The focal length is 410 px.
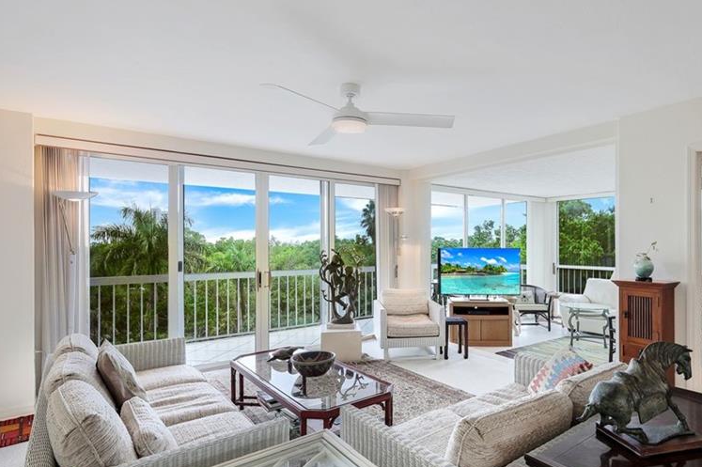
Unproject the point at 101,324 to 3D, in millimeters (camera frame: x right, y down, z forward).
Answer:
(-2354, 881, 4222)

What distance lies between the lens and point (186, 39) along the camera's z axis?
2257 mm

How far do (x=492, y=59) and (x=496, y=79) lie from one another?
290mm

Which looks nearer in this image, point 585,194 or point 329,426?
point 329,426

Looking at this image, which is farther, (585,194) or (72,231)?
(585,194)

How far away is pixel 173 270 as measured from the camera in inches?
173

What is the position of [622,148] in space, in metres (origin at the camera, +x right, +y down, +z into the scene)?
(2.26, -0.71, 3.14)

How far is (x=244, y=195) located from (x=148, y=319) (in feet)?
5.28

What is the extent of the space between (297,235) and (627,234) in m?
3.61

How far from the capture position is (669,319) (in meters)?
2.71

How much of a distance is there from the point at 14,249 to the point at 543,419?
398 cm

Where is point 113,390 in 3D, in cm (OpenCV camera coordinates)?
(-122, 82, 227)

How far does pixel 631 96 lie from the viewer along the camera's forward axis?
8.88 ft

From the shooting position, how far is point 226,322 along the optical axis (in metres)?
4.90

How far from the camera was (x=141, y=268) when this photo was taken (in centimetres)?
430

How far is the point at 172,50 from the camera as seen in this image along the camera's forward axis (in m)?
2.38

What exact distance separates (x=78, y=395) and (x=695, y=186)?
3.81 m

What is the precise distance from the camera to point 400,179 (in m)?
5.75

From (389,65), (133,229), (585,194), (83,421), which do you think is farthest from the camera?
(585,194)

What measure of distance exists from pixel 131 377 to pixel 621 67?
130 inches

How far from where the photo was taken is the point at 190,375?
3010 millimetres

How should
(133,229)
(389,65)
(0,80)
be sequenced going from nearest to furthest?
(389,65) → (0,80) → (133,229)

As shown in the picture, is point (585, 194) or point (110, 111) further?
point (585, 194)
